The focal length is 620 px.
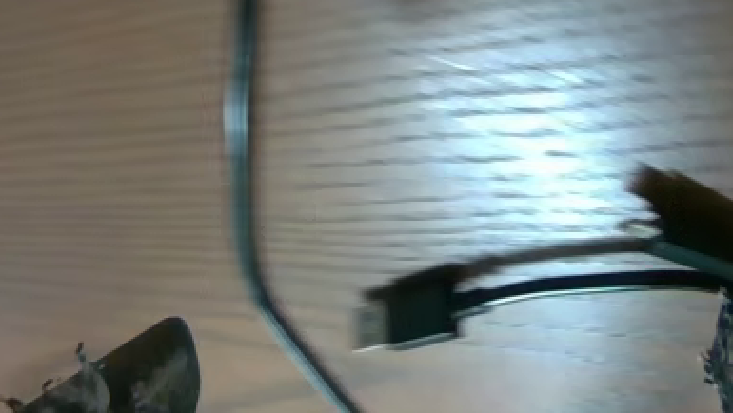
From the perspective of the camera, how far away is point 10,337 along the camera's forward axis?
278 millimetres

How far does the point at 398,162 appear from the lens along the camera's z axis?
145 mm

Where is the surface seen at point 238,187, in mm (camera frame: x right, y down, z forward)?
(-33, -5, 171)

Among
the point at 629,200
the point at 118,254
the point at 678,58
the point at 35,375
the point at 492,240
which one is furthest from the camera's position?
the point at 35,375

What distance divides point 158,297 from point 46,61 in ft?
0.282

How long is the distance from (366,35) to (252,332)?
0.393ft

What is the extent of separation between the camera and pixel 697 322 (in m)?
0.142

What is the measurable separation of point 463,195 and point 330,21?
0.163 ft

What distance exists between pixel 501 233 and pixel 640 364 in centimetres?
5.3

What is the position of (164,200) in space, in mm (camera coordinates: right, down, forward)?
(-57, -2, 185)

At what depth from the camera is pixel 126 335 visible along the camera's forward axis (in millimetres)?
242

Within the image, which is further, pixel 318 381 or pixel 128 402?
pixel 318 381

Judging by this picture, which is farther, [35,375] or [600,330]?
[35,375]

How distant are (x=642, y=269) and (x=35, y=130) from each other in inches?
6.66

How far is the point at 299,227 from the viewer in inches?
6.76

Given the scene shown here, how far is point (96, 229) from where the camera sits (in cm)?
20.6

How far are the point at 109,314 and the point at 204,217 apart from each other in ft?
0.258

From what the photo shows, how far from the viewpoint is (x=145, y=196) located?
0.187m

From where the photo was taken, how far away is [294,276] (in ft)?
0.610

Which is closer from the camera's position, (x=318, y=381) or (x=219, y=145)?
(x=219, y=145)

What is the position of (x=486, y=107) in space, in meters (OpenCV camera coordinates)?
(0.026, -0.021, 0.128)

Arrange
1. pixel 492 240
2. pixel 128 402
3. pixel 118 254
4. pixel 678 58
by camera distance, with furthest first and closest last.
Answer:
pixel 118 254
pixel 492 240
pixel 678 58
pixel 128 402

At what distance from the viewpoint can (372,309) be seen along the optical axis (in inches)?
7.18
